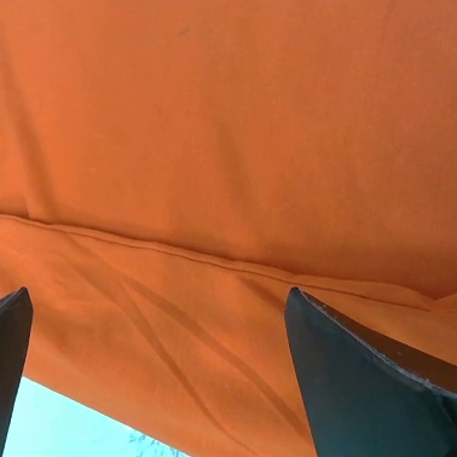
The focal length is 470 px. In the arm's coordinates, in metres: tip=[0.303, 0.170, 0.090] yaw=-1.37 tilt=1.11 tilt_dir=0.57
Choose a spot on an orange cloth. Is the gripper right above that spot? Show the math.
Orange cloth: at (174, 134)
Where the gripper would land: (250, 301)
Offset right in the picture ≈ -0.042 m
Offset up in the picture ≈ 0.085 m
Picture right, in the arm's axes = (cos(yaw), sin(yaw)) = (cos(-1.37), sin(-1.37)) = (0.199, -0.980)
Picture up, in the arm's axes = (-sin(yaw), cos(yaw)) = (0.980, 0.199)
Move = offset right × picture right + offset up × picture up = -0.042 × (0.199, -0.980) + 0.085 × (0.980, 0.199) = (0.075, 0.058) m
Target = tip + move = (0.303, 0.170) + (0.075, 0.058) = (0.378, 0.228) m
Length of the move = √(0.075² + 0.058²) = 0.095 m
Lined up (within 0.02 m)? 0.095 ≥ 0.02, so no
